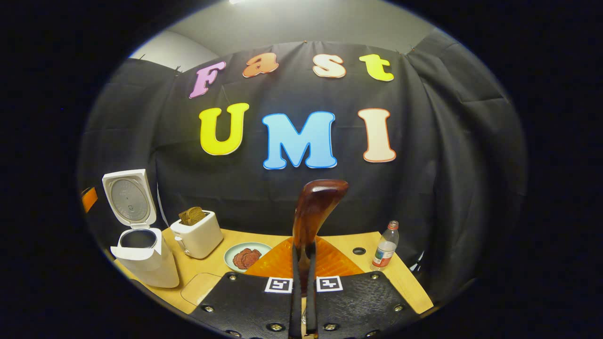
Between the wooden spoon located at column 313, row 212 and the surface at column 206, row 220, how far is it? approx. 562 millimetres
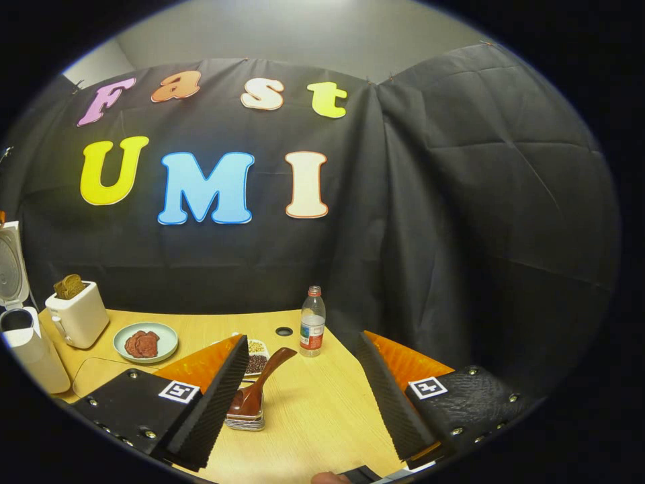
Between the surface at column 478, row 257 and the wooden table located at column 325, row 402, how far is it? approx. 593 millimetres
